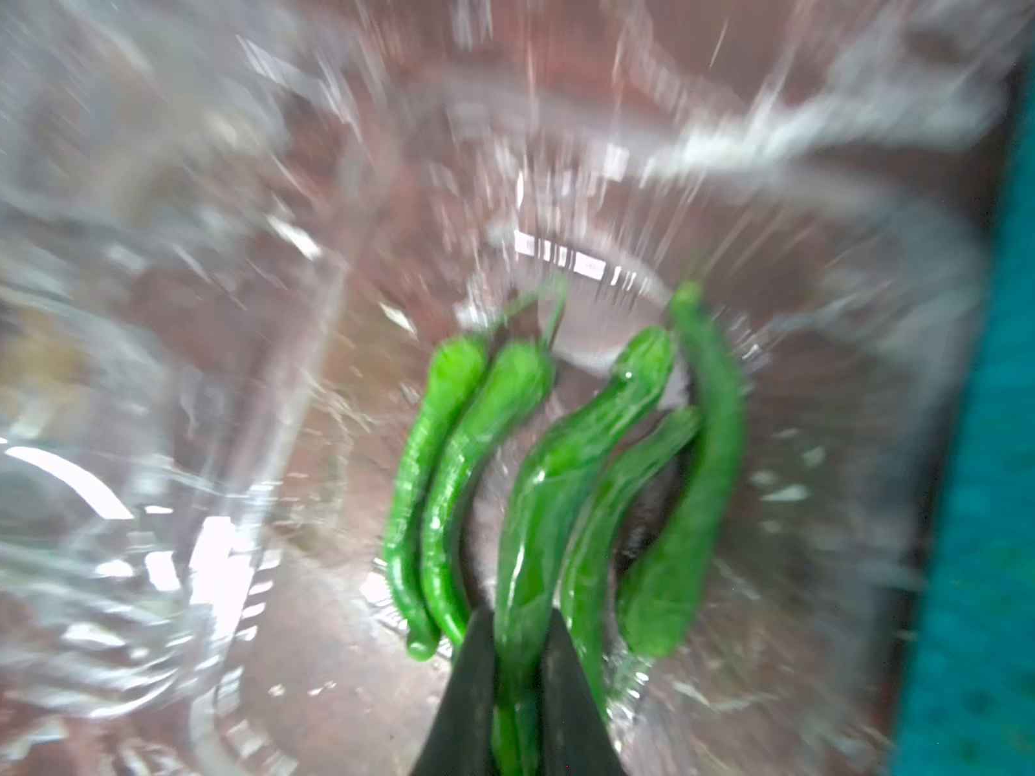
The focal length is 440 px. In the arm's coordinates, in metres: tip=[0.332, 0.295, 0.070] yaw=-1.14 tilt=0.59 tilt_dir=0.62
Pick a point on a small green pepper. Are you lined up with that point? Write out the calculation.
Small green pepper: at (583, 586)
Where the gripper would land: (516, 631)
Offset right in the picture ≈ 0.015 m
Offset up in the picture ≈ 0.000 m
Picture right, in the arm's axes = (cos(yaw), sin(yaw)) = (cos(-1.14), sin(-1.14)) = (0.418, -0.909)
Picture up, in the arm's axes = (-sin(yaw), cos(yaw)) = (0.909, 0.418)
Move = offset right × picture right + offset up × picture up = 0.015 × (0.418, -0.909) + 0.000 × (0.909, 0.418) = (0.006, -0.014) m
Target = tip + move = (0.332, 0.295) + (0.006, -0.014) = (0.338, 0.281) m
Length of the move = √(0.006² + (-0.014)²) = 0.015 m
Lined up (within 0.02 m)? 0.015 < 0.02, so yes
